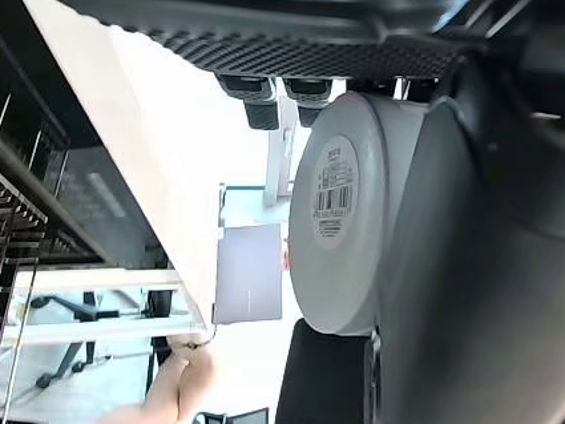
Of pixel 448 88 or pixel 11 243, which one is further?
pixel 11 243

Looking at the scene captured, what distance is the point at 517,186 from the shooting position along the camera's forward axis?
0.043m

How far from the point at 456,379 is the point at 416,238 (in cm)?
2.1

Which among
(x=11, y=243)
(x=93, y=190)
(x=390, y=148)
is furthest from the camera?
(x=11, y=243)

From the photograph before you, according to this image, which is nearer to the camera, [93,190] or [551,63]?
[551,63]

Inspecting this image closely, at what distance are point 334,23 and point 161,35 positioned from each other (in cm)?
3.0

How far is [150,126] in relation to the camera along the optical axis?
0.361 metres

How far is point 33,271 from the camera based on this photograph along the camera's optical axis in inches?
29.70

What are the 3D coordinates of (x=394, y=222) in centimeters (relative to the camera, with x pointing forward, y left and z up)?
(7.3, -2.2, -0.2)

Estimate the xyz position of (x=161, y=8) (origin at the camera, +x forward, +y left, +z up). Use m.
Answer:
(0.053, 0.015, 0.027)

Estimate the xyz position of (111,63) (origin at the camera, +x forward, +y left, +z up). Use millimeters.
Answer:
(282, 113, 100)

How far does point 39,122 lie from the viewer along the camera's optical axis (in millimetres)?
387

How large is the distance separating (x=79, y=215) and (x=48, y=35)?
0.352 meters

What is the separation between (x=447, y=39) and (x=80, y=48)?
0.271 m

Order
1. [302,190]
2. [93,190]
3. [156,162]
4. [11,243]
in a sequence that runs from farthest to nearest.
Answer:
[11,243], [93,190], [156,162], [302,190]

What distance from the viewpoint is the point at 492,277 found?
4.8cm

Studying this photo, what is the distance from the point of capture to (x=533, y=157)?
4.1cm

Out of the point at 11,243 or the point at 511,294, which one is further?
the point at 11,243

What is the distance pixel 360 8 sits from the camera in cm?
4.7

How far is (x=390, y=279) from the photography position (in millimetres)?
69

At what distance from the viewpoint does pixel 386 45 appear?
0.069m

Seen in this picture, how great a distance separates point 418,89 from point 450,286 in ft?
0.203
